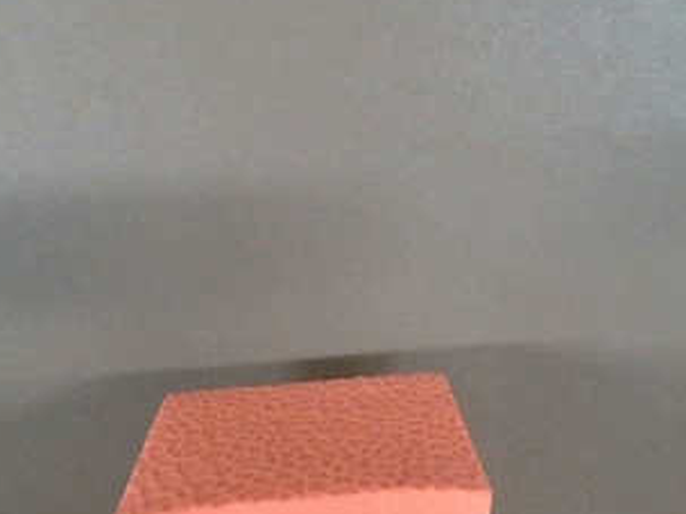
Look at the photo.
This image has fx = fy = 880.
Looking at this photo, what's the depth of point <118, 109>? Use cm. Leave out the unit.

22.3

depth of point <213, 112>
Use cm. Leave out the unit.

22.2

Estimate the camera's range to point <517, 397>. Use cm. Leave out the unit.

23.0

Estimate the distance from the camera to point <91, 227>. Use cm. Leave out the unit.

22.8

Based on this photo, what's the distance between point <91, 227> and point <118, 109>? Use cm. Leave out the unit.

3.1

